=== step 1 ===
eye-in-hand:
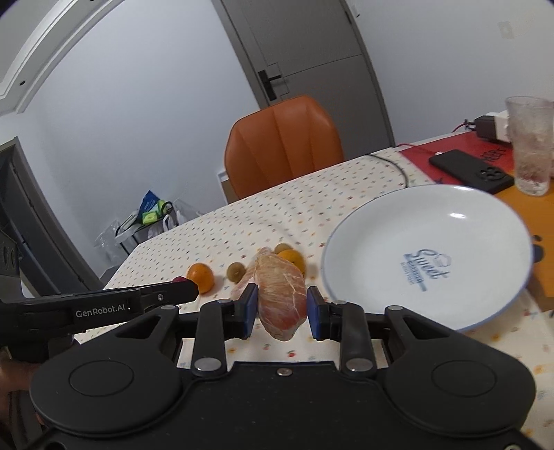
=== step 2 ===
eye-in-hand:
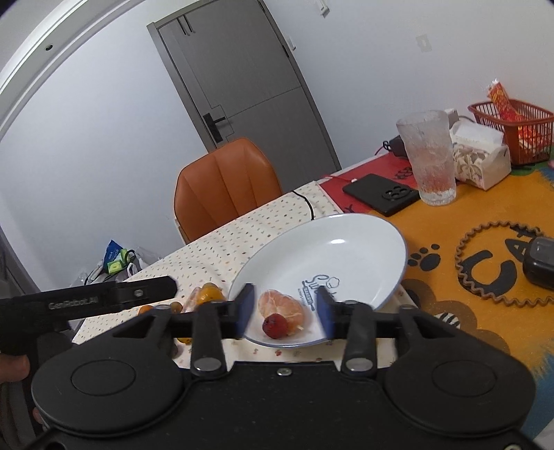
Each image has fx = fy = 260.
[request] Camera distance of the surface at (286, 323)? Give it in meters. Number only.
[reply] 0.23
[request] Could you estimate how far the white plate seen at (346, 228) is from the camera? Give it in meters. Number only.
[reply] 0.33
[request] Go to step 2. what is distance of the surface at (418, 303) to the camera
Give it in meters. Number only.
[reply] 0.22
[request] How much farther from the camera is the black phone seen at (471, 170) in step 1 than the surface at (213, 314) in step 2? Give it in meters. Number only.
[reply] 0.24
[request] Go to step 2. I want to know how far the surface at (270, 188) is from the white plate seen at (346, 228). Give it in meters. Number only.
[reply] 0.70
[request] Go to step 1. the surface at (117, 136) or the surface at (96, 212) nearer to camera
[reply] surface at (117, 136)
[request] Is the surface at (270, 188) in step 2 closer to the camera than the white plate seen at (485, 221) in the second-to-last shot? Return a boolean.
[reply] false
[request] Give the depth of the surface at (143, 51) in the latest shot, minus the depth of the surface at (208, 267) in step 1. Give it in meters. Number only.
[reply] 1.08
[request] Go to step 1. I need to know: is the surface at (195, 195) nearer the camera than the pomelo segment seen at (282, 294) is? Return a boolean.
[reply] false
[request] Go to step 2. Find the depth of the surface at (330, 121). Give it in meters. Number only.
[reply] 1.70
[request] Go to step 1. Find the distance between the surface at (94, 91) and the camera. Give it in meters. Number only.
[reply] 1.54
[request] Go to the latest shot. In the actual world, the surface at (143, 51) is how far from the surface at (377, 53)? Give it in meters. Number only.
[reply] 1.73
